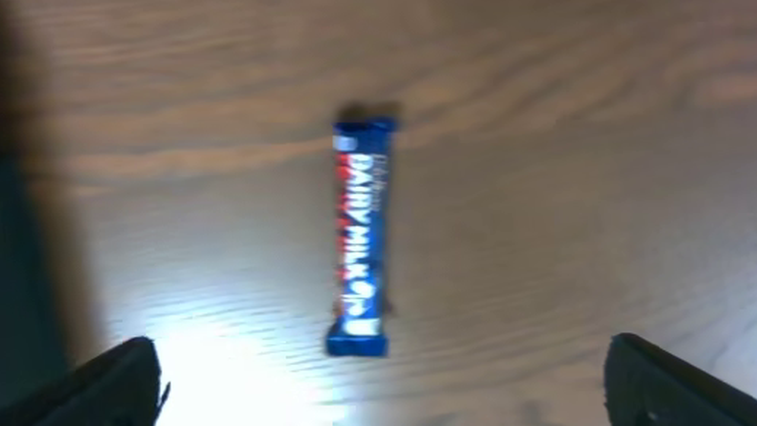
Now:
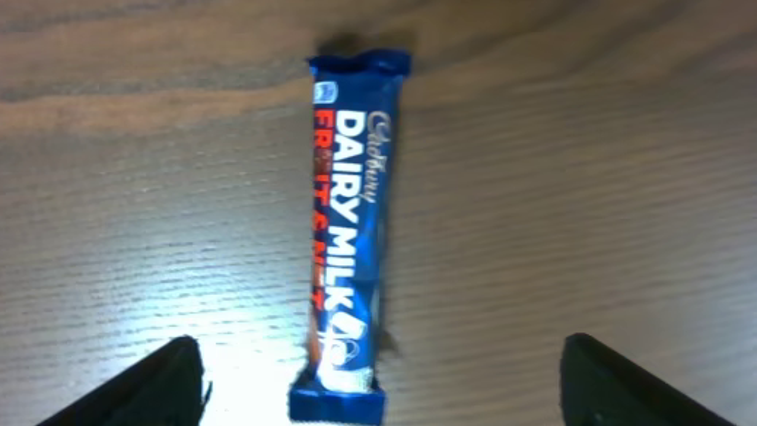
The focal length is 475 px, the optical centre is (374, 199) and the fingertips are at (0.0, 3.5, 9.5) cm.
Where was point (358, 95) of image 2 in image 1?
[364, 144]
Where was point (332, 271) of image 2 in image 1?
[351, 254]
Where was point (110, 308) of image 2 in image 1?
[203, 289]
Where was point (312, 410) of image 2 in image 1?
[339, 349]
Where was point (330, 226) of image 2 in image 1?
[348, 226]
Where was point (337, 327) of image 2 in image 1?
[355, 291]
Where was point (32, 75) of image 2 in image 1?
[154, 137]
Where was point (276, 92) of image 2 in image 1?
[312, 144]
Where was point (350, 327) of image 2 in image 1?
[365, 290]
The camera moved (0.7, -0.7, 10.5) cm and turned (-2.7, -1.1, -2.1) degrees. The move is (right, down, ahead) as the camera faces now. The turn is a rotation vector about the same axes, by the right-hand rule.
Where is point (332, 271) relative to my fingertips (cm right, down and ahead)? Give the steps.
In image 1: (351, 254)
Lens distortion: small
With the camera's turn undone = (351, 254) rotated by (2.7, 1.1, 2.1) degrees = (359, 231)
Disparity in y = 231 - 271 = -40 px
Pixels from centre = 231 - 199 = 32 px
Depth = (focal length · move down - pixels from centre · move ahead) / disparity = (475 · (-0.7) - 32 · 10.5) / (-40) = (-332.5 - 336) / (-40) = -668.5 / (-40) = 16.7 cm
Right of the camera = (x - centre x) · depth / focal length = (332 - 374) · 16.7 / 475 = -1.5 cm
Down from the camera = (y - centre y) · depth / focal length = (271 - 199) · 16.7 / 475 = 2.5 cm
Offset = (right, down, depth) - fingertips = (-1.5, 2.5, 16.7) - (0.0, 3.5, 9.5) = (-1.5, -1.0, 7.2) cm
If I closed now, would that point be between the fingertips? no
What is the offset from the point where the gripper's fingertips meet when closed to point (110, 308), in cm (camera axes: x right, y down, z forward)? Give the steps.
In image 1: (203, 289)
Lens distortion: small
With the camera's turn undone = (203, 289) rotated by (2.7, 1.1, 2.1) degrees = (212, 259)
Disparity in x = 212 - 110 = 102 px
Pixels from centre = 212 - 374 = -162 px
Depth = (focal length · move right - pixels from centre · move ahead) / disparity = (475 · 0.7 - (-162) · 10.5) / 102 = (332.5 - (-1701)) / 102 = 2033.5 / 102 = 19.9 cm
Right of the camera = (x - centre x) · depth / focal length = (110 - 374) · 19.9 / 475 = -11.1 cm
Down from the camera = (y - centre y) · depth / focal length = (308 - 199) · 19.9 / 475 = 4.6 cm
Offset = (right, down, depth) - fingertips = (-11.1, 4.6, 19.9) - (0.0, 3.5, 9.5) = (-11.1, 1.1, 10.4) cm
If I closed now, would that point be between the fingertips? no
